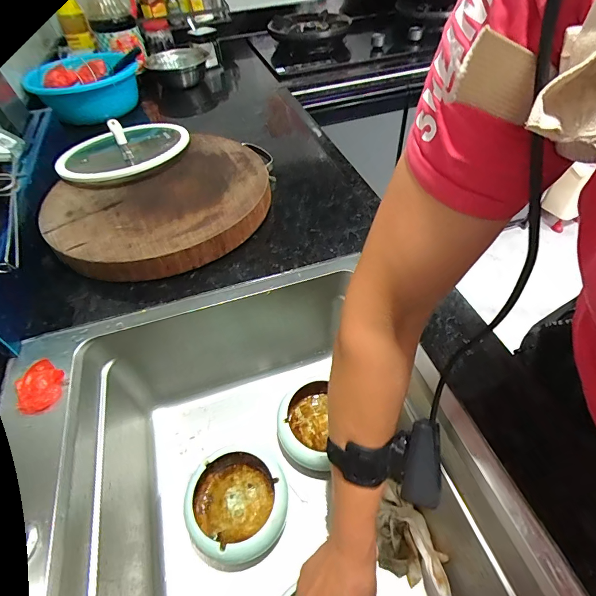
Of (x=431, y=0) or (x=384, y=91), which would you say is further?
(x=431, y=0)

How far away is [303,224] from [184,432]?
0.376 metres

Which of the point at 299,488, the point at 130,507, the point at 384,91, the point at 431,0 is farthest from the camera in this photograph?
the point at 431,0

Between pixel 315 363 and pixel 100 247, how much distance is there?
0.364 meters

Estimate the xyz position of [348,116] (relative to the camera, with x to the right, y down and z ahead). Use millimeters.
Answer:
(156, -561, 1120)

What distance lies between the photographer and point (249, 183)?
575 millimetres

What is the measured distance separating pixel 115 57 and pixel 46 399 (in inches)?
37.53

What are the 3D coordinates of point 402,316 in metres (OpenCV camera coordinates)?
(0.082, 0.014, 0.283)

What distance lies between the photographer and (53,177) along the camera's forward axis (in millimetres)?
593

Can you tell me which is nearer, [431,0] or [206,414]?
[206,414]

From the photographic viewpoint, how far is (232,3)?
1383mm

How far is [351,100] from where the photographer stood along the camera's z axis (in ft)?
3.530

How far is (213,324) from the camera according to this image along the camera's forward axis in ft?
1.623

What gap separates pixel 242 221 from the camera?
1.707 ft

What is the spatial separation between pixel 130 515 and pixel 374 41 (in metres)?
1.374

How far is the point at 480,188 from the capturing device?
19.7cm

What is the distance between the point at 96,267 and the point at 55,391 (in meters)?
0.166

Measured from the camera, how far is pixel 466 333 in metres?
0.416

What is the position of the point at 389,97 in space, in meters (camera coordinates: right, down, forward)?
(0.277, -0.611, 1.100)

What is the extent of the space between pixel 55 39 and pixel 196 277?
1.116 meters

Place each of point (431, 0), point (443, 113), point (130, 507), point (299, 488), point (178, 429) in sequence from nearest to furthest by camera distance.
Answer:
point (443, 113) < point (130, 507) < point (299, 488) < point (178, 429) < point (431, 0)

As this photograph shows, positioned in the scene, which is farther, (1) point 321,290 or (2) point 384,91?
(2) point 384,91

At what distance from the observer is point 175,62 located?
1.065 metres
